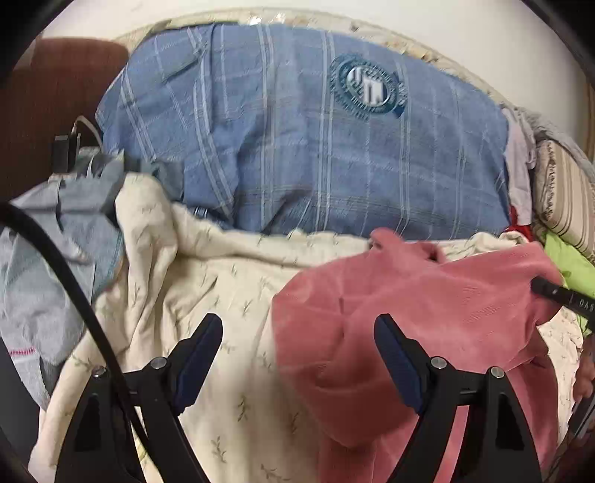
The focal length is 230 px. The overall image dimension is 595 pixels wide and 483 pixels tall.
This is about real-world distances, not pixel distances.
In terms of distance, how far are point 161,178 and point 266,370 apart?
323 millimetres

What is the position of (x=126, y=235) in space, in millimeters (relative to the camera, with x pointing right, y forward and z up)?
(-184, 196, 22)

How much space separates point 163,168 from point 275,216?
21.1cm

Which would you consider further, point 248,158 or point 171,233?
point 248,158

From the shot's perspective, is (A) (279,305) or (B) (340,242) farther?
(B) (340,242)

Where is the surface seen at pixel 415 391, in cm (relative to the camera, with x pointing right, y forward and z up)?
(4.2, 6.3, -4.9)

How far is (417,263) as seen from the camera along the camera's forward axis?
0.277m

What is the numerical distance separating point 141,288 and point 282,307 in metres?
0.152

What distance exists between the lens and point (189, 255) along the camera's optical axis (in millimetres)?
324

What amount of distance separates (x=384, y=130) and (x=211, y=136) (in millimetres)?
305

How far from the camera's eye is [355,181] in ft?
1.218

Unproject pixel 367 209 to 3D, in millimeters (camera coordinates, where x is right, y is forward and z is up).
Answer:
(123, 381, 82)

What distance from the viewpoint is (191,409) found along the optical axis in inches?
5.99

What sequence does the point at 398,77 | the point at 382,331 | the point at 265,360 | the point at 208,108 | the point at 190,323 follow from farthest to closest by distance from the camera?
the point at 398,77, the point at 208,108, the point at 190,323, the point at 265,360, the point at 382,331

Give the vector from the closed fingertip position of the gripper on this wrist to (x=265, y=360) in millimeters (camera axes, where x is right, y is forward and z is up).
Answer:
(-30, 75, -68)

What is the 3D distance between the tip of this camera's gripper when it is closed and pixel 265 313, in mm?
133

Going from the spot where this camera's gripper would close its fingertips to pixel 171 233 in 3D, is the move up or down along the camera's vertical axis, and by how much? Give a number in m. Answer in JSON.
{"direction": "up", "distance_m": 0.064}

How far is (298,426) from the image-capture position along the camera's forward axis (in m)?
0.154

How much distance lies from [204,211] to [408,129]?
1.324 feet

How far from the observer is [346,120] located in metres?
0.348

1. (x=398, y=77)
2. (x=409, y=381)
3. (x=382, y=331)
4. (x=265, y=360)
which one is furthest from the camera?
(x=398, y=77)

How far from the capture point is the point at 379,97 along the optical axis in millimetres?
337

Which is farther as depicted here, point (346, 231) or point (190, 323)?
point (346, 231)

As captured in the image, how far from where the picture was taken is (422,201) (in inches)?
15.52

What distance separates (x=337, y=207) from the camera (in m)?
0.374

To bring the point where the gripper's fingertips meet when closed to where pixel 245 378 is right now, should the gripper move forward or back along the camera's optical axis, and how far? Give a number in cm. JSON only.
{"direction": "forward", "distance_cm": 5.6}

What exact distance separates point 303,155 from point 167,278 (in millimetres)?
268
